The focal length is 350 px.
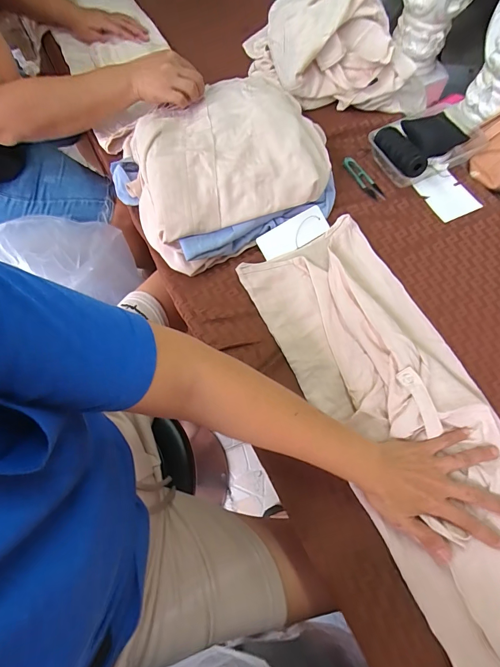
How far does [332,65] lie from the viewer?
0.613 metres

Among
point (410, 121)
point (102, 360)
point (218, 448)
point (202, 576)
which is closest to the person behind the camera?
point (102, 360)

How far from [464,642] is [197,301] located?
1.627 feet

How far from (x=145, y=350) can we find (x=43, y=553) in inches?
5.81

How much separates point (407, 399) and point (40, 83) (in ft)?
2.323

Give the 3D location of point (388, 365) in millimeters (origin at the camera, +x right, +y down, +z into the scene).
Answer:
(177, 42, 442)

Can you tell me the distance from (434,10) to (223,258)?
22.59 inches

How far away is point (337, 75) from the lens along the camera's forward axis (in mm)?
617

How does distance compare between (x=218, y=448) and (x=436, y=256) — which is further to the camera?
(x=218, y=448)

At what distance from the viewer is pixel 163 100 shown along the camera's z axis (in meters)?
0.560

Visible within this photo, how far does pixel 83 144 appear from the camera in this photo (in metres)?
1.029

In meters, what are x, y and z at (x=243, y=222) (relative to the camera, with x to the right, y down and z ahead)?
(-0.010, -0.167, 0.520)

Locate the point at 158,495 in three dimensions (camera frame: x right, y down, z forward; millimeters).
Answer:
(-123, 218, 464)

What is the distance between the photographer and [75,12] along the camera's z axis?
72.4cm

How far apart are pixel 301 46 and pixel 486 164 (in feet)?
1.260

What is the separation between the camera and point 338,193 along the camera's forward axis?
592 mm

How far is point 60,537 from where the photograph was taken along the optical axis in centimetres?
24.6

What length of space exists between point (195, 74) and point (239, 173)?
19.6 cm

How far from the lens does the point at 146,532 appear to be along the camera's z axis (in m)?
0.424

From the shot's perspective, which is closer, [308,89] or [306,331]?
[306,331]

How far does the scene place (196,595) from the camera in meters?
0.440

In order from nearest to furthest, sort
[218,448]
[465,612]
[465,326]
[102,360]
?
1. [102,360]
2. [465,612]
3. [465,326]
4. [218,448]

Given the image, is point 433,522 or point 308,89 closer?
point 433,522
